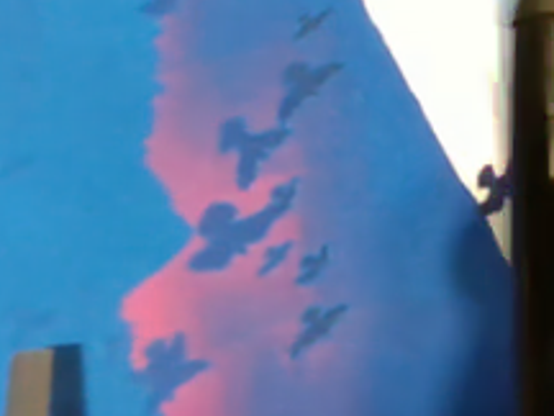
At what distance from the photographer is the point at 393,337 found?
28.7cm

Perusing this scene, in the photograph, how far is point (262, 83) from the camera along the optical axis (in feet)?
0.96

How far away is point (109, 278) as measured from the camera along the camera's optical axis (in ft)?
0.94

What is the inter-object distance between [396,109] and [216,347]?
0.07 meters

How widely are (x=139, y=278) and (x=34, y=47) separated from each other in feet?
0.20

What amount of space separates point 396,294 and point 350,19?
0.233ft

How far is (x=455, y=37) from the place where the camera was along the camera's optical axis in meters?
0.30

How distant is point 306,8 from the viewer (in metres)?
0.30

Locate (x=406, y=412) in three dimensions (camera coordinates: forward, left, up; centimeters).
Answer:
(28.5, -3.2, -5.1)

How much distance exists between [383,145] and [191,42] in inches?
2.15

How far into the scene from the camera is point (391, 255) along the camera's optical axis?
290 millimetres

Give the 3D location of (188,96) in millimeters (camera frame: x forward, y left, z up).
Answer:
(292, 22, 28)

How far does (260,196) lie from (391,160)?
0.113 feet

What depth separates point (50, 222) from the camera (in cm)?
28.7

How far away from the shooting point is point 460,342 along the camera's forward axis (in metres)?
0.29

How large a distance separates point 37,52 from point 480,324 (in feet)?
0.42

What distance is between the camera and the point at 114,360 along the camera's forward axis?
11.15 inches

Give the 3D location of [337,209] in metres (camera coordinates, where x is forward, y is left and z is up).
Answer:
(0.291, -0.015, 0.000)
